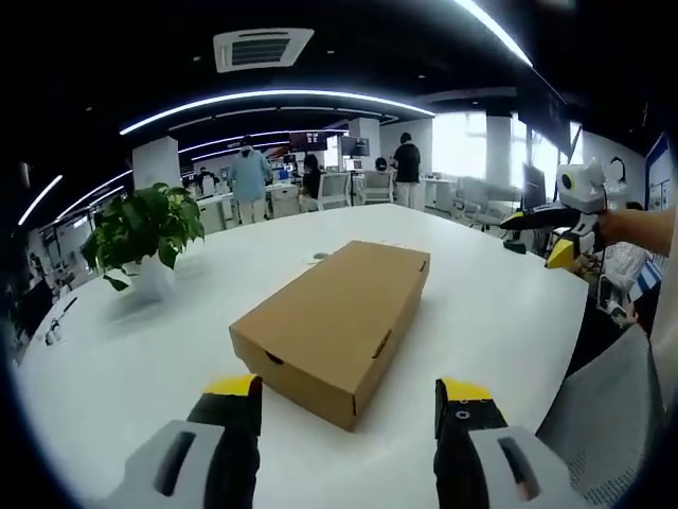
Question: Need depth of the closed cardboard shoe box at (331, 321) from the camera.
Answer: Looks like 0.23 m.

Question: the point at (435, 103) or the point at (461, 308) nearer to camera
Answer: The point at (461, 308), it seems.

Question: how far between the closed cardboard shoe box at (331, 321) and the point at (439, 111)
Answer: Roughly 5.80 m.

